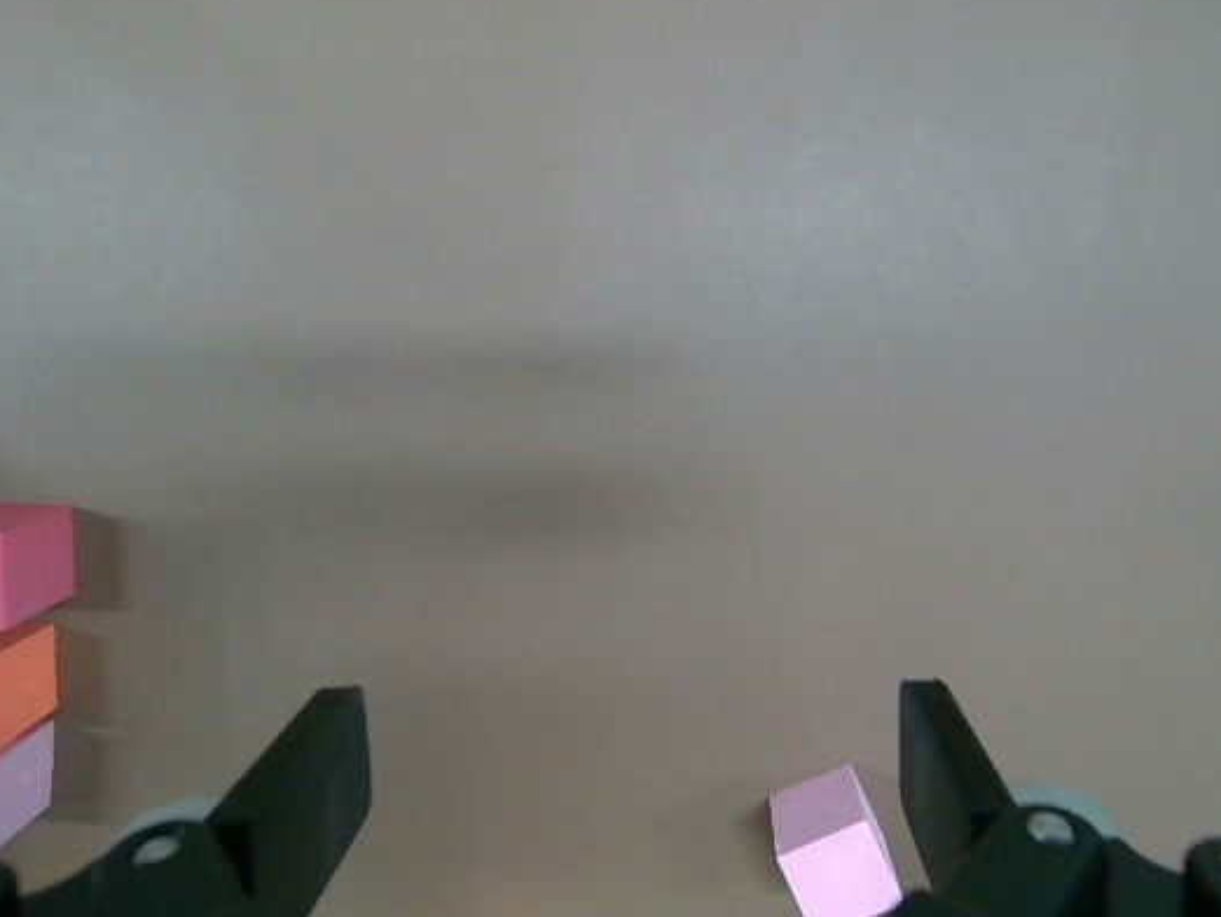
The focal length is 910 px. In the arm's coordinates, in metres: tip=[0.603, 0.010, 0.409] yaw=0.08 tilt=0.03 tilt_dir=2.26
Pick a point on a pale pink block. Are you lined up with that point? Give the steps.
Pale pink block: pixel (826, 836)
Where the gripper would land: (684, 398)
Gap right in the picture ≈ 0.082 m
Gap up in the picture ≈ -0.258 m
Picture right, in the arm's axes = (cos(yaw), sin(yaw)) = (cos(0.08), sin(0.08)) = (0.997, 0.080)
Picture up, in the arm's axes = (-sin(yaw), cos(yaw)) = (-0.080, 0.997)
Move = gap right · picture right + gap up · picture up = 0.082 · (0.997, 0.080) + (-0.258) · (-0.080, 0.997) = (0.102, -0.251) m
Target = tip + move = (0.603, 0.010) + (0.102, -0.251) = (0.705, -0.241) m
Length of the move = √(0.102² + (-0.251)²) = 0.271 m
Lined up (within 0.02 m)? 0.271 ≥ 0.02, so no
